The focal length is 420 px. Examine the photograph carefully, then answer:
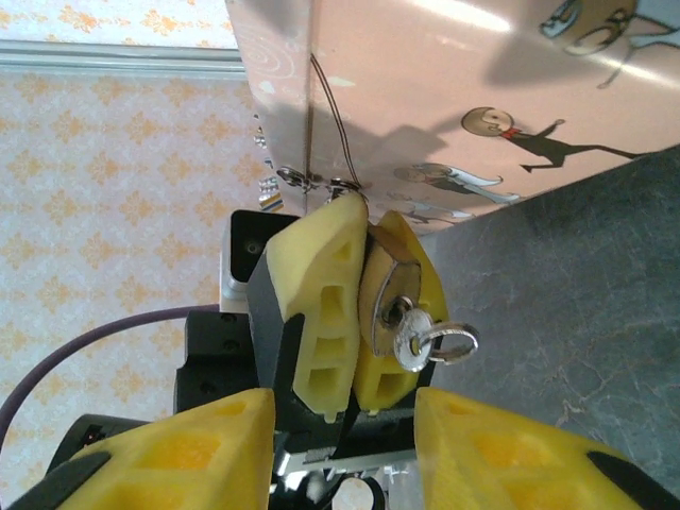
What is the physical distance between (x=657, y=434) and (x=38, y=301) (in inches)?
31.66

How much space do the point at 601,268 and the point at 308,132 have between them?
128 millimetres

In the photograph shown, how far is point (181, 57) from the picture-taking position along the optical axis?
718 millimetres

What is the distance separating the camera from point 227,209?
2.342 feet

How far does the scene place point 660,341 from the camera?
0.447ft

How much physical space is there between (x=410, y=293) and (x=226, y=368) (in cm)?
8.6

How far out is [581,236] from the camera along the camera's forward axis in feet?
0.575

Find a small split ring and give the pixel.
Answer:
(446,342)

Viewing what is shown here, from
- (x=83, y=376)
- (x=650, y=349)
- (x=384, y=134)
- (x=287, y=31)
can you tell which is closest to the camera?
(x=287, y=31)

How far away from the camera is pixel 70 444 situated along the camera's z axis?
0.605 ft

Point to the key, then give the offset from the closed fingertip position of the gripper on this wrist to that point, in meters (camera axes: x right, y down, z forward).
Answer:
(404,324), offset (0.016, -0.016, 0.017)

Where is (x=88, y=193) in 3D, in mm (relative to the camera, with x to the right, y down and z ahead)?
(-434, -98, 699)

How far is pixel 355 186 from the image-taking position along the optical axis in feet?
0.524

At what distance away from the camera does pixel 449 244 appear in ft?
1.101

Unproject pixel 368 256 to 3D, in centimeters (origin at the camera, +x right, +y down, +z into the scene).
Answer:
(0.7, 0.1, 11.7)

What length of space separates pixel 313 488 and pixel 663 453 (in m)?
0.121

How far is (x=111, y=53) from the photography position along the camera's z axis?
70.6 cm

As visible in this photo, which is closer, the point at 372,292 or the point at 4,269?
the point at 372,292

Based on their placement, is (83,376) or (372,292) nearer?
(372,292)

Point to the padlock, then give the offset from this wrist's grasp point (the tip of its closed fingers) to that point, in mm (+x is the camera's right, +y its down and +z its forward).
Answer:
[390,285], offset (12, -26, 15)
